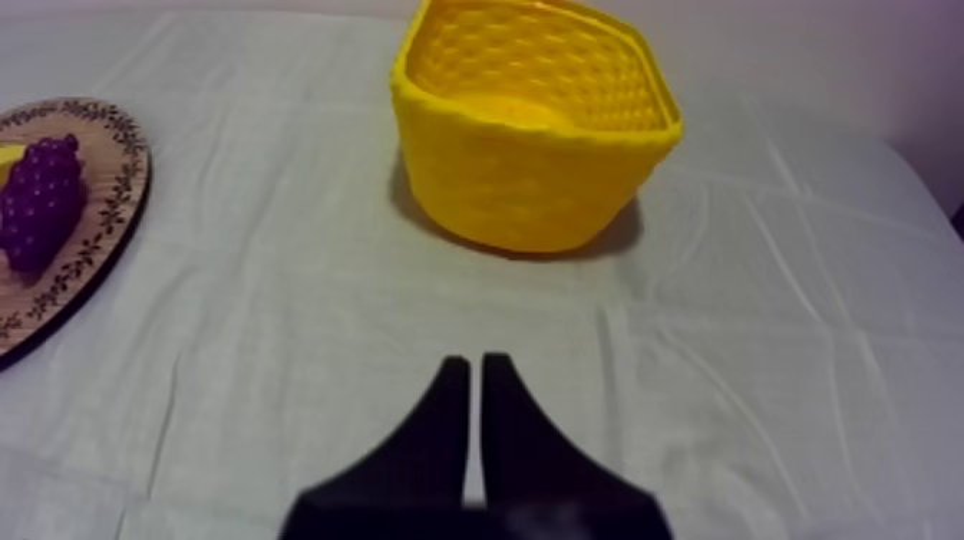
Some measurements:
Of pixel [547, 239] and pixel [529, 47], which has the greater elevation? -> pixel [529, 47]
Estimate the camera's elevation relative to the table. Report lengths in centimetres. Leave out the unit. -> 26.0
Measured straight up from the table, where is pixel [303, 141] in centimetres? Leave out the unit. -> 0.0
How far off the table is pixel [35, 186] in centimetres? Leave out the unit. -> 4.5
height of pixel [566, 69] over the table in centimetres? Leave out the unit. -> 4.5
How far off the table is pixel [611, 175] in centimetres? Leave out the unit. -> 7.9
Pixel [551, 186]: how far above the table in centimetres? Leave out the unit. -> 6.8
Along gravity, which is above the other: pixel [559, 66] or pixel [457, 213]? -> pixel [559, 66]
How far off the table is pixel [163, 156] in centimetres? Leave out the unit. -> 0.0
